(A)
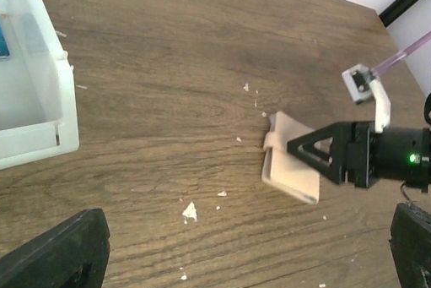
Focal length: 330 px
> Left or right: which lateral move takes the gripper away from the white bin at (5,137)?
right
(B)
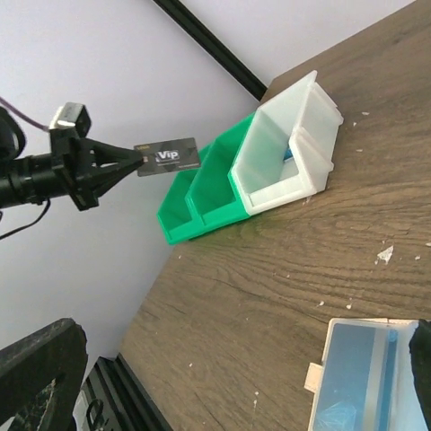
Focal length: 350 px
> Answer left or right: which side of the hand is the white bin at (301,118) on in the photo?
right
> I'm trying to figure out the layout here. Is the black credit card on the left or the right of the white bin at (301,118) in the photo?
left
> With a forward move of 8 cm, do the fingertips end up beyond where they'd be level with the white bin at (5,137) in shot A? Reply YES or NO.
NO
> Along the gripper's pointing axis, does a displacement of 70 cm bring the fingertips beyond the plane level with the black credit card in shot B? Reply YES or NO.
YES
